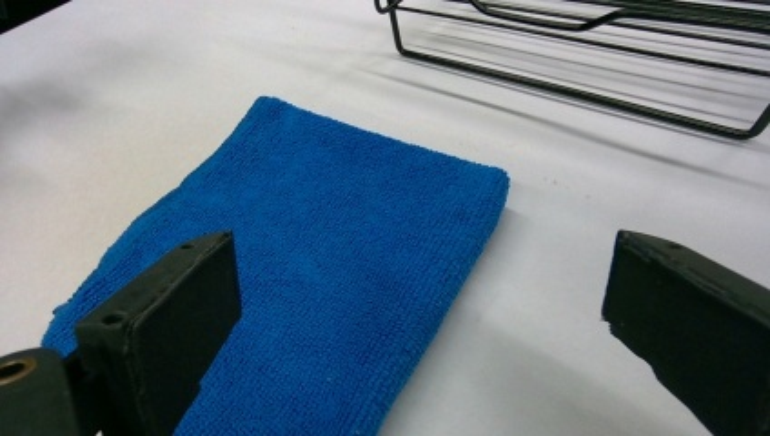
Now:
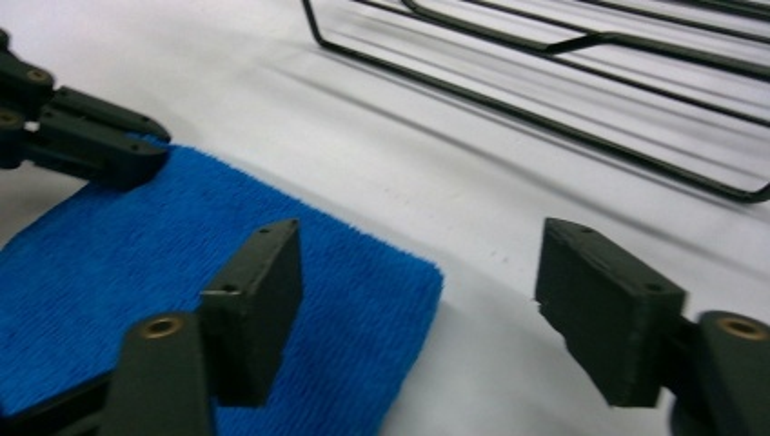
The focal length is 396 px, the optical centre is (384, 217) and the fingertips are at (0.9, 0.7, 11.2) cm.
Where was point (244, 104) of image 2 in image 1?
[345, 94]
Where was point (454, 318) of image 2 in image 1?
[518, 219]
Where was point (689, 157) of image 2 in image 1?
[696, 112]
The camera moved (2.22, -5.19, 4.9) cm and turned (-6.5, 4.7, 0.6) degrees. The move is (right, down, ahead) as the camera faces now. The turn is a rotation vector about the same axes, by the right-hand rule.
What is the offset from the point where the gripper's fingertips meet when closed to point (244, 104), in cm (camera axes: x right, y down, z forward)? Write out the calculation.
Same point in image 1: (345, 94)
Lens distortion: small
Corrected for the turn = (345, 94) rotated by (6.5, -4.7, -0.6) degrees = (308, 41)
Shift in x = 308 - 244 = 64 px
Pixels from centre = 308 - 384 = -76 px
Depth = (focal length * move right - pixels from centre * move ahead) / shift = (396 * 2.22 - (-76) * 4.9) / 64 = (879.12 - (-372.4)) / 64 = 1251.52 / 64 = 19.6 cm
Right of the camera = (x - centre x) * depth / focal length = (244 - 384) * 19.6 / 396 = -6.9 cm
Down from the camera = (y - centre y) * depth / focal length = (104 - 217) * 19.6 / 396 = -5.6 cm
From the fingertips = (right, down, depth) - fingertips = (-6.9, -5.6, 19.6) - (0.9, 0.7, 11.2) = (-7.8, -6.3, 8.4) cm
Between the fingers? no
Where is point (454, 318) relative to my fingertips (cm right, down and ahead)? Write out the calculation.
Same point in image 1: (518, 219)
Lens distortion: small
Corrected for the turn = (518, 219) rotated by (6.5, -4.7, -0.6) degrees = (483, 173)
Shift in y = 173 - 318 = -145 px
Pixels from centre = 173 - 217 = -44 px
Depth = (focal length * move down - pixels from centre * move ahead) / shift = (396 * (-5.19) - (-44) * 4.9) / (-145) = (-2055.24 - (-215.6)) / (-145) = -1839.64 / (-145) = 12.7 cm
Right of the camera = (x - centre x) * depth / focal length = (454 - 384) * 12.7 / 396 = 2.2 cm
Down from the camera = (y - centre y) * depth / focal length = (318 - 217) * 12.7 / 396 = 3.2 cm
From the fingertips = (right, down, depth) - fingertips = (2.2, 3.2, 12.7) - (0.9, 0.7, 11.2) = (1.3, 2.5, 1.5) cm
Between the fingers? no
